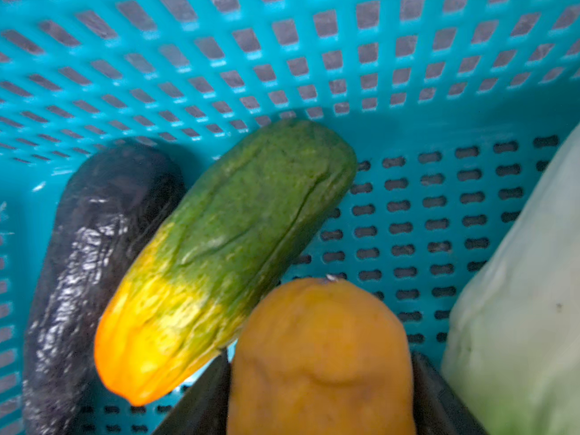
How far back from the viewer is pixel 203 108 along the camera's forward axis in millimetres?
109

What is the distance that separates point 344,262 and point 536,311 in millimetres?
70

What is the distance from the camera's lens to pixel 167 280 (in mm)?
105

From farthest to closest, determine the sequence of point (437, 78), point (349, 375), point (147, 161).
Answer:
point (147, 161) > point (437, 78) > point (349, 375)

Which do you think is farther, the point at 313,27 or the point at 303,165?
the point at 303,165

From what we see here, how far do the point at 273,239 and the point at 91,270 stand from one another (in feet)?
0.244

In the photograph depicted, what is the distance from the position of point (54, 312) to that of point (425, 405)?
5.33 inches

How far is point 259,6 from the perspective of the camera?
6.8 centimetres

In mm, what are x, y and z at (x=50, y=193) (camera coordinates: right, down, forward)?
(-123, -12, 168)

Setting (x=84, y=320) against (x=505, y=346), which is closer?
(x=505, y=346)

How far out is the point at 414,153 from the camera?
12.2 cm

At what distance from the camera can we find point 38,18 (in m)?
0.071

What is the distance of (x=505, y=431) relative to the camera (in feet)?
0.271

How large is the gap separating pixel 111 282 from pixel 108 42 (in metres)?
0.084

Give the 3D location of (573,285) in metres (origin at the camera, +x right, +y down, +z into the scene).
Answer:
(0.074, 0.017, 0.073)

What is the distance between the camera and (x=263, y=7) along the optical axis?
2.67 inches

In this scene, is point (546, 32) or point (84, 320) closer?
point (546, 32)

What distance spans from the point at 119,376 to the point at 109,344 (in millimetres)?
12

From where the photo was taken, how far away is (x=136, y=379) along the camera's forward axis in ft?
0.383

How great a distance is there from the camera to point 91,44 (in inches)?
3.10

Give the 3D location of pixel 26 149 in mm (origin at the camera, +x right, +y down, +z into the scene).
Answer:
(-111, -28, 137)

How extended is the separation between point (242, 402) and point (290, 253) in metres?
0.045

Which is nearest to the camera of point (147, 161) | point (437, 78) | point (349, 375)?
point (349, 375)
